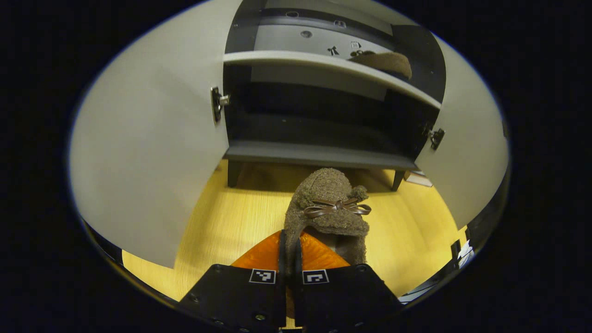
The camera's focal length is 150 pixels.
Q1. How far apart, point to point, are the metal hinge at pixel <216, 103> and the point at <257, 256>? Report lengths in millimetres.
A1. 209 mm.

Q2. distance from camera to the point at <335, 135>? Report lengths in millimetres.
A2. 336 mm.

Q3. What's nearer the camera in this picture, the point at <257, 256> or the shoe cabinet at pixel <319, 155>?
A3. The point at <257, 256>.

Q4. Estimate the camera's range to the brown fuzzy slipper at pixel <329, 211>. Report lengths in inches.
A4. 5.0 in.

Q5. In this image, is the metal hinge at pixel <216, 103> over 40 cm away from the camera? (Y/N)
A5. N.

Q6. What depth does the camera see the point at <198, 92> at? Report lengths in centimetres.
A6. 11.7 cm.

